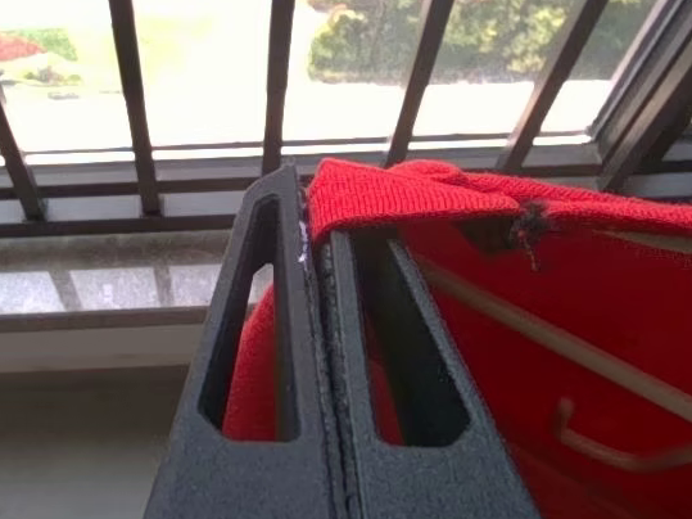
I'd like to know which is nearer the camera: the point at [31, 261] or the point at [95, 514]. Use a full sentence. Weighing the point at [31, 261] against the point at [95, 514] for camera distance, the nearer is the point at [31, 261].
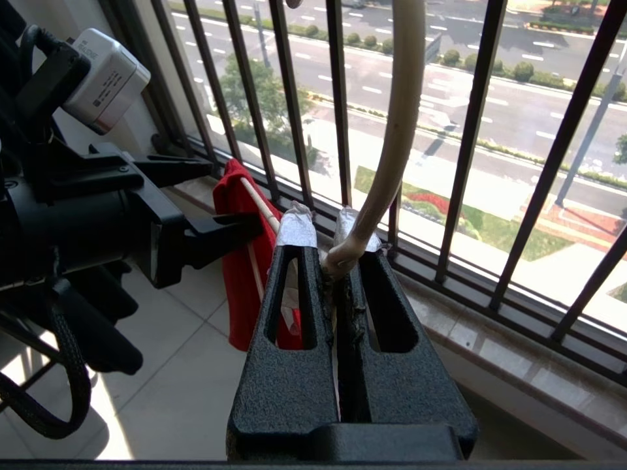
I'd like to know which is nearer the camera: the point at [578, 436] or the point at [556, 47]. Use a full sentence. Weighing the point at [578, 436] against the point at [556, 47] for camera distance, the nearer is the point at [556, 47].
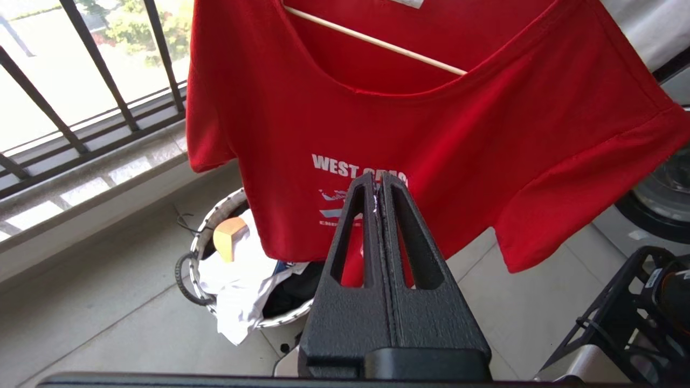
I'd like to know which is nearer the camera: the point at [232, 264] or the point at [18, 289]. Use a full sentence. Weighing the point at [232, 264] against the point at [18, 289] for camera distance, the nearer is the point at [232, 264].
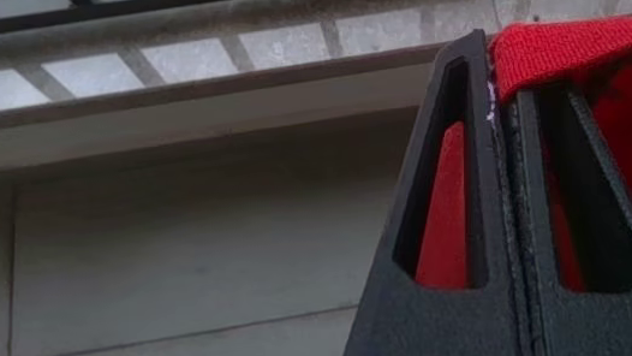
I'd like to know which is nearer the camera: the point at [46, 116] or the point at [210, 146]. Use a full sentence. Weighing the point at [46, 116] against the point at [210, 146] for camera distance, the nearer is the point at [46, 116].
